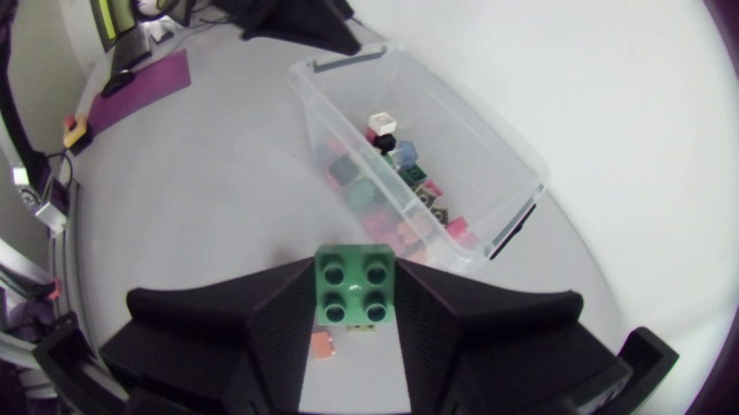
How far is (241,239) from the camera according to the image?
33.4cm

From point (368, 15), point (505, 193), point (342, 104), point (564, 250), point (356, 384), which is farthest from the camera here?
point (368, 15)

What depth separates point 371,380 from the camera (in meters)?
0.26

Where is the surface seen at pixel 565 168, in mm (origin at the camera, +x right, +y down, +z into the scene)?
(435, -54, 428)

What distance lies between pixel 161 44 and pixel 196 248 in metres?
0.82

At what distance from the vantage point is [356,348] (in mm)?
282

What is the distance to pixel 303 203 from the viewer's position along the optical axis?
0.38 m

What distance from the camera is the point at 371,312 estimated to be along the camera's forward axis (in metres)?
0.10

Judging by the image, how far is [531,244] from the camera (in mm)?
395

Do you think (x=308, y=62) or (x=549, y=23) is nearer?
(x=308, y=62)

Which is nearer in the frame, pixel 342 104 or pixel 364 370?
pixel 364 370

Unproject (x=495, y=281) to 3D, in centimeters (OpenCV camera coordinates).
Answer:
(21.1, 13.6, 35.1)

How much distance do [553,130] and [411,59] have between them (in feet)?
1.12

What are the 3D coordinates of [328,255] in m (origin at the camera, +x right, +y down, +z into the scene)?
(-0.011, 0.023, 0.096)

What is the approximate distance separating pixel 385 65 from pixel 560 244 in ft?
1.54

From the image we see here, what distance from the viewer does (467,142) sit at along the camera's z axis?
1.063 ft

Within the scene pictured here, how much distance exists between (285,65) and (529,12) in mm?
558

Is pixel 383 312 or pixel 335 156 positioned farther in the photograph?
pixel 335 156

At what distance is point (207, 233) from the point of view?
12.93 inches

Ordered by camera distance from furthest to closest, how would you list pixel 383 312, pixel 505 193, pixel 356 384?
pixel 505 193 > pixel 356 384 > pixel 383 312

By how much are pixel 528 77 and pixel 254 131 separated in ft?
1.80

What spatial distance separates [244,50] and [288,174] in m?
0.46

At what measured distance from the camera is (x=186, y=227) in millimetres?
327
